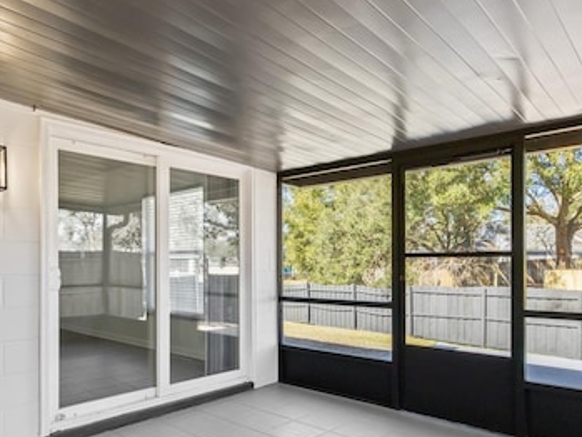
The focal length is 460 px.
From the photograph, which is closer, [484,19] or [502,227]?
[484,19]

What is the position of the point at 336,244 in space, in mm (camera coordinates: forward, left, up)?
(4957, -494, -299)

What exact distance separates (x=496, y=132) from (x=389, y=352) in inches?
87.5

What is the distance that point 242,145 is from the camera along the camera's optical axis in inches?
168

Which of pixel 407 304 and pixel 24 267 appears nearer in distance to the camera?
pixel 24 267

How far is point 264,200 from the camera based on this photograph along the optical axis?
5.25 meters

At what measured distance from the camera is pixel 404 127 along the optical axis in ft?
12.1

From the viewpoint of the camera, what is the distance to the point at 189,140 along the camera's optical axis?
4.19 metres

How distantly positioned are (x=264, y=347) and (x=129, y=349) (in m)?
1.59

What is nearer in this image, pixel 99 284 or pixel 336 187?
pixel 99 284

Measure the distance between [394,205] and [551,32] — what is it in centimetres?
231

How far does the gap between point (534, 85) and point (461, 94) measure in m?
0.42

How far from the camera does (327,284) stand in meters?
4.93

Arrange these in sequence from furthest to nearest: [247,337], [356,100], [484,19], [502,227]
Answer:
[247,337]
[502,227]
[356,100]
[484,19]

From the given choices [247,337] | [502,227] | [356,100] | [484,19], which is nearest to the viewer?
[484,19]

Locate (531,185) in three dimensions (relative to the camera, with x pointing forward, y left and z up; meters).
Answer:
(3.65, -1.91, 0.24)

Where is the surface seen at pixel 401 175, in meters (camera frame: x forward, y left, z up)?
(4.39, -1.05, 0.39)

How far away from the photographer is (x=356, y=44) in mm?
2342

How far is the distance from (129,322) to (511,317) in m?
3.22

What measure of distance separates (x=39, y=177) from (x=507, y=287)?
371cm

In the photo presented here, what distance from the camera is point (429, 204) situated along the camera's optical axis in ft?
13.9

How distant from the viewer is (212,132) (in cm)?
387

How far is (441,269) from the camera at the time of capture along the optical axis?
13.3 ft
